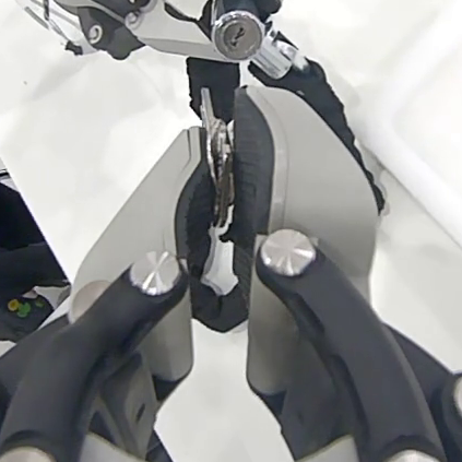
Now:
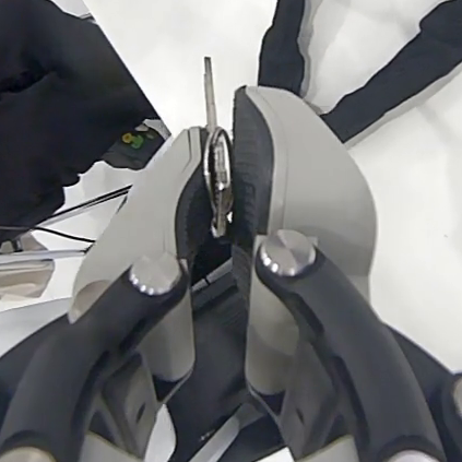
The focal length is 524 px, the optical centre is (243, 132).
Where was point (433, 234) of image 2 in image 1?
hidden
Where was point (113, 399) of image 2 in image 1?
on the gripper
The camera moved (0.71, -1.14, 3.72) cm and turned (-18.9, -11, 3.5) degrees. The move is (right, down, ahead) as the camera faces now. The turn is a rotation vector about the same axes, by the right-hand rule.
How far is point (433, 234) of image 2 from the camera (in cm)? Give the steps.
Same point in image 1: hidden, so can't triangulate
Estimated depth ≈ 29.7 cm
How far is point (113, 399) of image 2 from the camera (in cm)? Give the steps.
Same point in image 1: it moves with the camera, so can't triangulate
Estimated depth ≈ 7.5 cm
